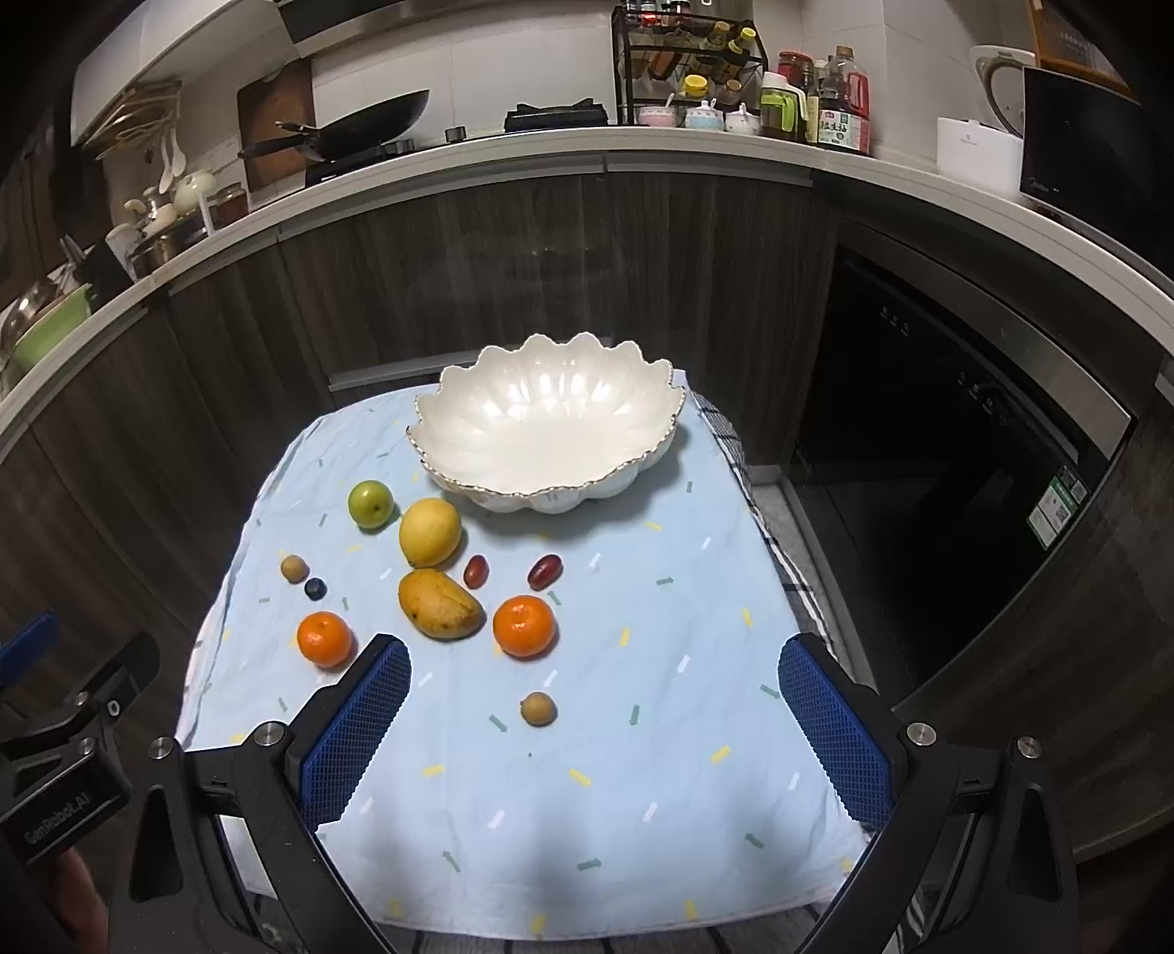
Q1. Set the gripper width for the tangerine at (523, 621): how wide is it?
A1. 0.045 metres

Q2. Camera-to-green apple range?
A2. 0.402 metres

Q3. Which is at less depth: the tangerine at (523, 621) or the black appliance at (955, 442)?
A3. The tangerine

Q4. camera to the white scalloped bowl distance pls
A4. 0.521 metres

